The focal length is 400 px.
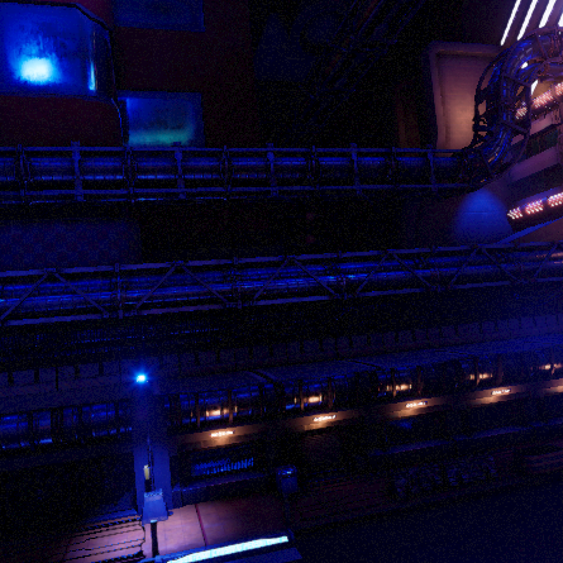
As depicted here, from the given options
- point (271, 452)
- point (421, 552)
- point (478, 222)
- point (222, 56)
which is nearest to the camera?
point (421, 552)

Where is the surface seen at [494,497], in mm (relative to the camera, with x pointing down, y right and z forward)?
(8818, 8468, 17011)

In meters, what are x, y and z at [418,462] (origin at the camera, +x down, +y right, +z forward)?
(9.19, 6.75, 20.86)

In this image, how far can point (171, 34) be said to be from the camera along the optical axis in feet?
105

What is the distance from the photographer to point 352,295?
19.3 meters

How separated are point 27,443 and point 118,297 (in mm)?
7335

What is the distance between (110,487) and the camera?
16.5 metres

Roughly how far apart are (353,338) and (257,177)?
10.2 metres

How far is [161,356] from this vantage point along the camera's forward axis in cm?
1755

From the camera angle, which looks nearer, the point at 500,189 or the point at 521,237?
the point at 521,237

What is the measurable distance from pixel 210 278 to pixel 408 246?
19.4m

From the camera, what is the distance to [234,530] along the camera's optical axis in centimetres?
1471

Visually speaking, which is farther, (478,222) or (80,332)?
(478,222)

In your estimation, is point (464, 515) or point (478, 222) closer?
point (464, 515)

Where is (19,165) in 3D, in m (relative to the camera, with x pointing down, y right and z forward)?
(-5.57, -12.66, 18.48)

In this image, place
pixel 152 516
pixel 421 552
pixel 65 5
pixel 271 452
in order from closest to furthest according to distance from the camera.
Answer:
1. pixel 421 552
2. pixel 152 516
3. pixel 271 452
4. pixel 65 5

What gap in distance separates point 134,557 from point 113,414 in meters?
5.69

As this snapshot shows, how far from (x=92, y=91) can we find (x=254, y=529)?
2341 cm

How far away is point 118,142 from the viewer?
906 inches

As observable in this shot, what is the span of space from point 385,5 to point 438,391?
69.1 ft

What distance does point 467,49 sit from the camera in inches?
1450

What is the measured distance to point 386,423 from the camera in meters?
21.4

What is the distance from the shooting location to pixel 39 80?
21.3 metres
